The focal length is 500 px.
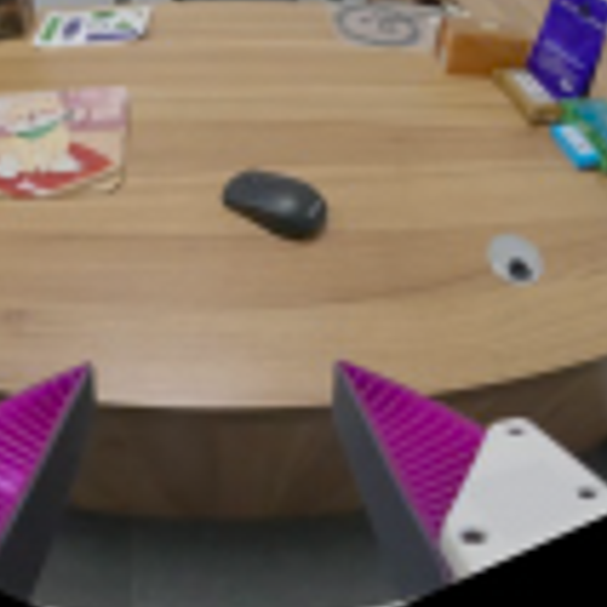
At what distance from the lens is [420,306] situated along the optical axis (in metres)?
0.465

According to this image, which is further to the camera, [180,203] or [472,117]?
[472,117]

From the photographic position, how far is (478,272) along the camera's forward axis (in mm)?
494

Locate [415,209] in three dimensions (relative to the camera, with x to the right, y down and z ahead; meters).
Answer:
(0.124, -0.098, 0.535)

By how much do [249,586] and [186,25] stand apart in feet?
3.683

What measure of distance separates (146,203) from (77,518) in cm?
84.9

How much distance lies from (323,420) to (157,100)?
451 mm

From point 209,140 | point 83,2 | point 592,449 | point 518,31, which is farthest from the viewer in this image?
point 83,2

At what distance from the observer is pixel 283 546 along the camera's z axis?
1.028m

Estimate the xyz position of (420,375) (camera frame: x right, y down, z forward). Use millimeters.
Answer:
(102, 65, 424)

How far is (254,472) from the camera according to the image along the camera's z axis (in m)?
0.595

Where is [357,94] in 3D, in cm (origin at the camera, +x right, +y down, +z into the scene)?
(8.2, -28.0, 64.4)

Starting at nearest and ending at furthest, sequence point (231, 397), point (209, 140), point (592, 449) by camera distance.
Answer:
1. point (231, 397)
2. point (209, 140)
3. point (592, 449)

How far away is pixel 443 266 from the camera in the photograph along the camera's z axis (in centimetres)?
49.3

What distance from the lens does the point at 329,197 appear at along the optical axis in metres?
0.530

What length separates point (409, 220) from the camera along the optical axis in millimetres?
523

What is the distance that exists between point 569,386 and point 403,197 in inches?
11.52

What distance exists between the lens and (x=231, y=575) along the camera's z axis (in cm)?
97.4

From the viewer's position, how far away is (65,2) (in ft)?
5.315

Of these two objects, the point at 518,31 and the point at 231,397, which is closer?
the point at 231,397

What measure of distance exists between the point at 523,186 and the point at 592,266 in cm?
13.9

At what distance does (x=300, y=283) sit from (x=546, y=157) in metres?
0.414

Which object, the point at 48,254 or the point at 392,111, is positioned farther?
the point at 392,111
